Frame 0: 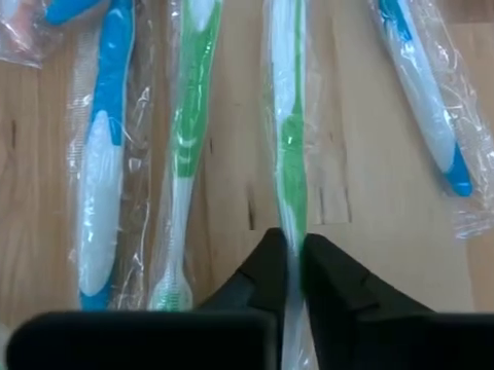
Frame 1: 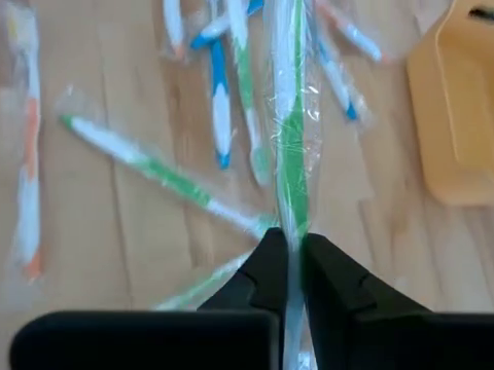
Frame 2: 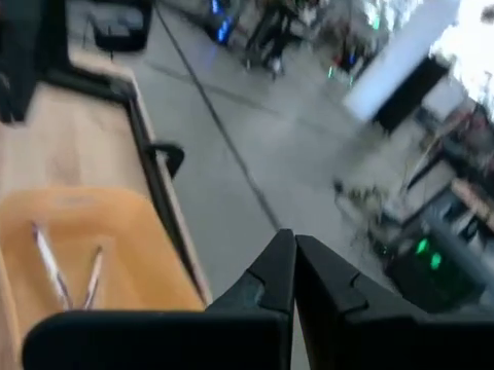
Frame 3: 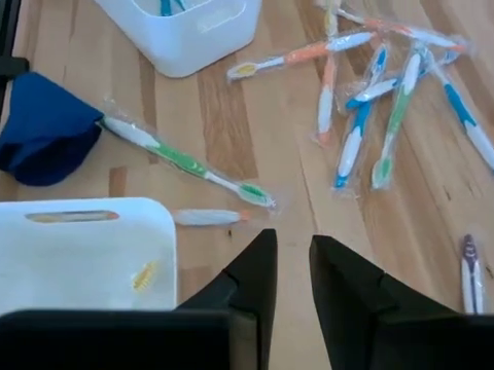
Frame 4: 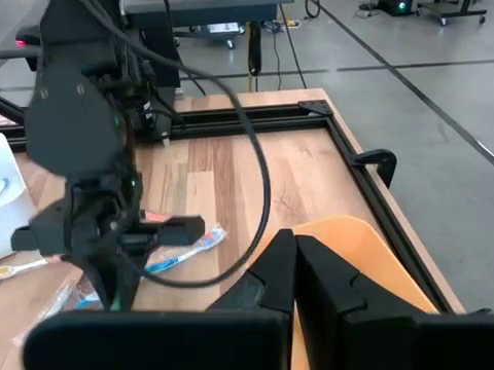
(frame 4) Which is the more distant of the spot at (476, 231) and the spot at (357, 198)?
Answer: the spot at (476, 231)
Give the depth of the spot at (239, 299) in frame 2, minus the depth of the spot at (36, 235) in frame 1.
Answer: -158 millimetres
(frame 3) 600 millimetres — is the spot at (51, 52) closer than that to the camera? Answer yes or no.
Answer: yes
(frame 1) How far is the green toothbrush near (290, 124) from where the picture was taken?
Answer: 110 millimetres
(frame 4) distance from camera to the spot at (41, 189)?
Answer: 550 millimetres
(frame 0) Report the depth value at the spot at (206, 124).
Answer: 123 millimetres
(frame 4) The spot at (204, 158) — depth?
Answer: 601 millimetres
